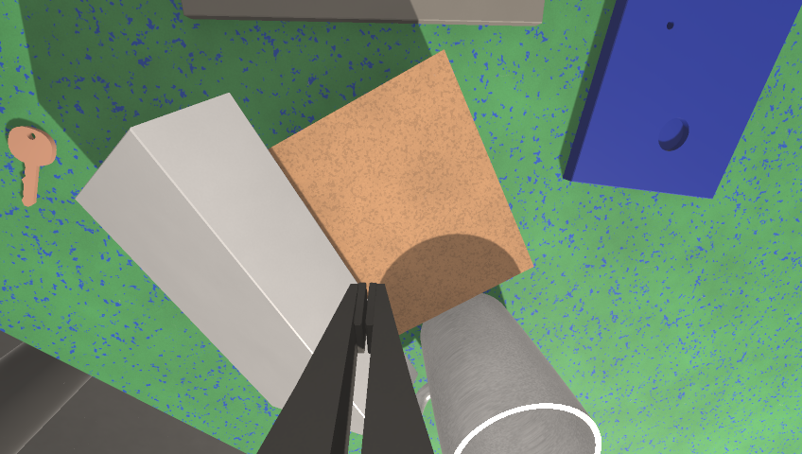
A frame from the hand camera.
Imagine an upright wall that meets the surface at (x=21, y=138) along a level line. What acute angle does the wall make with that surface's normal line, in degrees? 0 degrees
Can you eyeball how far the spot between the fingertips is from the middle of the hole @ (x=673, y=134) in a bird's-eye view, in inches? 8.1 inches
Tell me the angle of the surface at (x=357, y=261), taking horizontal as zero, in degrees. 0 degrees
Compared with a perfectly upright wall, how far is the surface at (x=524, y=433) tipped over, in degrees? 1 degree
